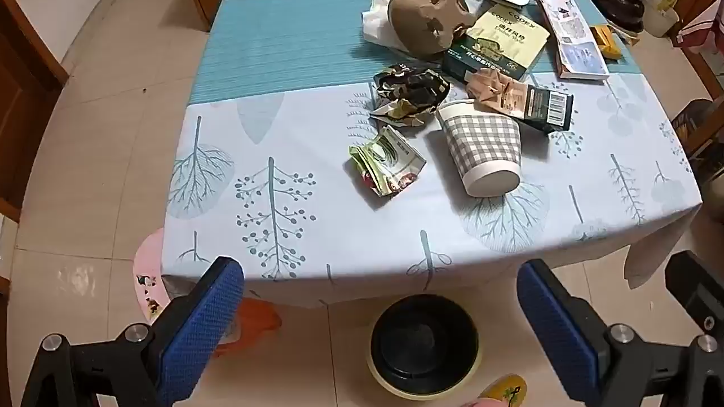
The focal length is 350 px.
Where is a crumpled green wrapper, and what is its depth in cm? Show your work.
Position in the image: (387, 167)
Endpoints: (372, 139), (406, 187)
Span in the image = √((406 − 372)² + (187 − 139)²) = 59 px
Actual span ≈ 6.0 cm
Distance from the camera = focal length × actual span ÷ span in the image = 350 × 6.0 ÷ 59 = 35.6 cm
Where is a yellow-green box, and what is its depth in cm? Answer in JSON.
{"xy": [497, 44], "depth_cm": 39.1}
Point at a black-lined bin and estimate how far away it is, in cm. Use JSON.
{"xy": [424, 345], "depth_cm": 81.3}
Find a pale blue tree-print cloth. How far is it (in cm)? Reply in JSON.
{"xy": [290, 199], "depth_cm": 32.5}
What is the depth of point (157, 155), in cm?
110.1
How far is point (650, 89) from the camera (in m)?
0.410
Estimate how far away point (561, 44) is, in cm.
42.1
